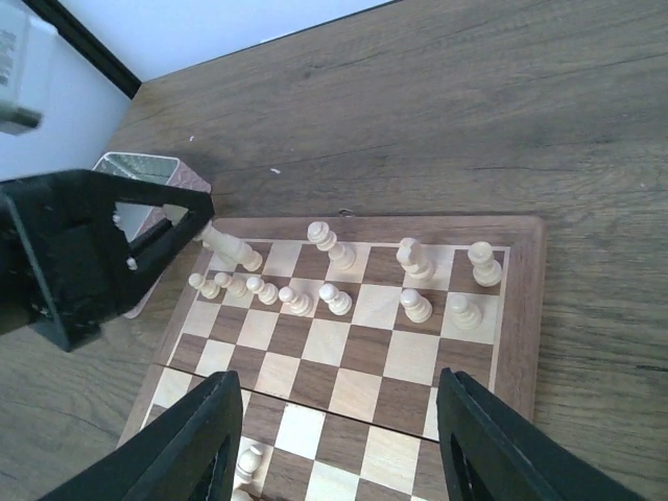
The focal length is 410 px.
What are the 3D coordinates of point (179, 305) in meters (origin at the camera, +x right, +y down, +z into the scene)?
(-0.137, 0.049, 0.363)

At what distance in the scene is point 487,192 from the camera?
12.04 inches

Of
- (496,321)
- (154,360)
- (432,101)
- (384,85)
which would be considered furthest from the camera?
(384,85)

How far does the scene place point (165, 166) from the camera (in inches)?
18.85

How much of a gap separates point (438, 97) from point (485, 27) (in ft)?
0.300

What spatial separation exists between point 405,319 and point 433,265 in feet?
0.135

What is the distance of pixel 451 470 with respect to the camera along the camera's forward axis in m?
0.088

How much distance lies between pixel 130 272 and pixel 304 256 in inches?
6.20

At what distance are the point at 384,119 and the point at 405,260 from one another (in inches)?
7.92

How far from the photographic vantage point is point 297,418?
262mm

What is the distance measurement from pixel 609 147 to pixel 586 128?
2.4cm

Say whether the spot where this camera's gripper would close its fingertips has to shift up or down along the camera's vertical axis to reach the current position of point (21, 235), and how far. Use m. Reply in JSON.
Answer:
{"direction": "up", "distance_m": 0.040}

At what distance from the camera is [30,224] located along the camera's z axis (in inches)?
5.49

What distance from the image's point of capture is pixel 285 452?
255mm

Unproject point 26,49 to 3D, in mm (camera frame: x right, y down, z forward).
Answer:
(-115, -76, 152)

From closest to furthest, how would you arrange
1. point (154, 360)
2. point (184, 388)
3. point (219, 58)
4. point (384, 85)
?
1. point (184, 388)
2. point (154, 360)
3. point (384, 85)
4. point (219, 58)

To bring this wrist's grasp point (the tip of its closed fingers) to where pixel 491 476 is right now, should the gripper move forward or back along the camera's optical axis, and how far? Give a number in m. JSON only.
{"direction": "back", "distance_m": 0.025}

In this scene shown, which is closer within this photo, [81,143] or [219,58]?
[219,58]

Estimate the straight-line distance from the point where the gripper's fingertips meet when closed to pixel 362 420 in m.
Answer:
0.163

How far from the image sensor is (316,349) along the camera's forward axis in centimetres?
28.0

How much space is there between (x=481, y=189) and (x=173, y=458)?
294mm

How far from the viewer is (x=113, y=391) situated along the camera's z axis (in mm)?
387

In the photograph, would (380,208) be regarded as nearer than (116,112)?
Yes

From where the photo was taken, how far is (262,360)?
295 mm

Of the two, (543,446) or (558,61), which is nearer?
(543,446)

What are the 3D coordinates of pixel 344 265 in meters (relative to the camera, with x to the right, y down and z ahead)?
(0.009, 0.011, 0.297)

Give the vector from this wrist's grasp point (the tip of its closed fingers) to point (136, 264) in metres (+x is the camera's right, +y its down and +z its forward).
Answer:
(-0.094, -0.028, 0.097)
